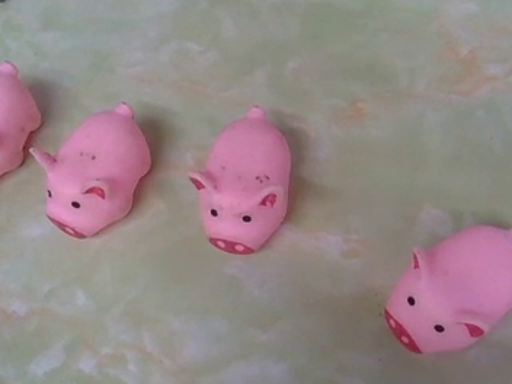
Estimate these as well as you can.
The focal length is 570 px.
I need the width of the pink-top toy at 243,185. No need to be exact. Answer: Around 41 mm
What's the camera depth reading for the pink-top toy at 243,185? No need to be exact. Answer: Around 189 mm
